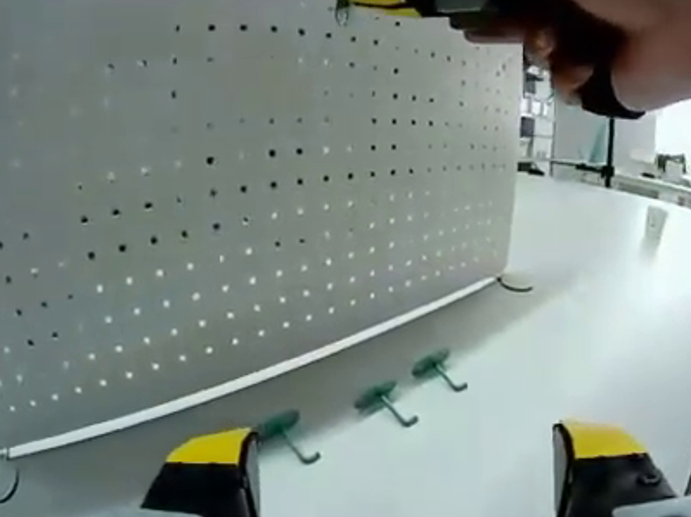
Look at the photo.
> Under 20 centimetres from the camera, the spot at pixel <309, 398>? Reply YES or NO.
NO.
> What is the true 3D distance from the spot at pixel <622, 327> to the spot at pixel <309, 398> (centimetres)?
Approximately 39.6 centimetres.
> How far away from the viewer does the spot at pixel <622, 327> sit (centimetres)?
Approximately 36.9 centimetres.
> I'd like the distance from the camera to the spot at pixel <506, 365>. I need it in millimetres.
Approximately 334 millimetres.
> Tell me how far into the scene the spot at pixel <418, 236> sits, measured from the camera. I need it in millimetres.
Approximately 407 millimetres.
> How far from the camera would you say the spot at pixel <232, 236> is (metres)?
Approximately 0.287 metres.
